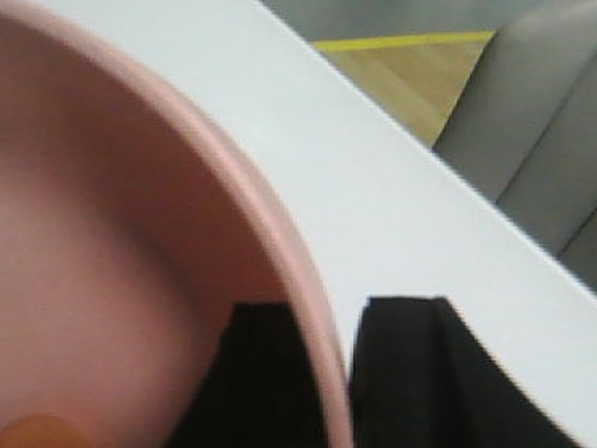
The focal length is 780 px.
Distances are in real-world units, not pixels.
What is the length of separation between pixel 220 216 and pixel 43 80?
0.04 metres

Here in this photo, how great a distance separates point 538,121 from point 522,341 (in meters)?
0.59

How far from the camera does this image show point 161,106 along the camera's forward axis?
0.343 feet

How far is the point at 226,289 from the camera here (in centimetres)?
14.2

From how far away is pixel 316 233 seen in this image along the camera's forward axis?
20.95 inches

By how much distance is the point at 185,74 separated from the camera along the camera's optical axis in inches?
24.35

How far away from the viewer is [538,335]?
21.53 inches

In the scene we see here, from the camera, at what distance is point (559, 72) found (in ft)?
3.35

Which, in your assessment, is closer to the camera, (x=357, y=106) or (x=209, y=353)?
(x=209, y=353)

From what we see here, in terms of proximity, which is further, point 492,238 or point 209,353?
point 492,238

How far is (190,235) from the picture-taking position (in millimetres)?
142

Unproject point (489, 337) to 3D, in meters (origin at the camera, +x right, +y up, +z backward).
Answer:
(0.126, -0.074, -0.525)

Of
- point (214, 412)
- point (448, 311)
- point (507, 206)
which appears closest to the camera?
point (214, 412)

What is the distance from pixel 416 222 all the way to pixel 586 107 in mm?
555

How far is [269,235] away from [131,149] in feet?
0.17

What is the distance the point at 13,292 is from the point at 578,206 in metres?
1.03

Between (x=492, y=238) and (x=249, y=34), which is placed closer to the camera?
(x=492, y=238)

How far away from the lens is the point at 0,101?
0.14 m

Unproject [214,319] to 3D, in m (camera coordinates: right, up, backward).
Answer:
(-0.015, -0.017, -0.147)

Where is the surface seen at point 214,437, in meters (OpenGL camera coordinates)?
(-0.009, -0.022, -0.085)

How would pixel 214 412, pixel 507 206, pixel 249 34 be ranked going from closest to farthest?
pixel 214 412 → pixel 249 34 → pixel 507 206

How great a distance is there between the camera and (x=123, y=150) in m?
0.14
